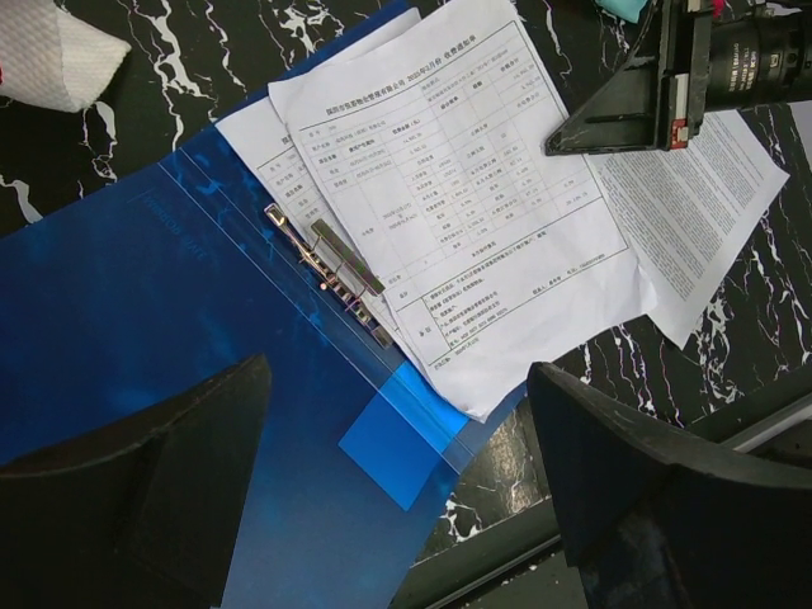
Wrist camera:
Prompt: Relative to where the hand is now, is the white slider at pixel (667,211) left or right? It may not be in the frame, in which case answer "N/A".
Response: N/A

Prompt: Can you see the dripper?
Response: no

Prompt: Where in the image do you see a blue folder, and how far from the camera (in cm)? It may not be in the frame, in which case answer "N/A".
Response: (127,317), 31 centimetres

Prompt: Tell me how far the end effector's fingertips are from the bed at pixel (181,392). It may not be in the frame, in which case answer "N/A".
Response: N/A

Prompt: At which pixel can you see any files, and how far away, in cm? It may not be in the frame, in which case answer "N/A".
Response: (470,216), 42 centimetres

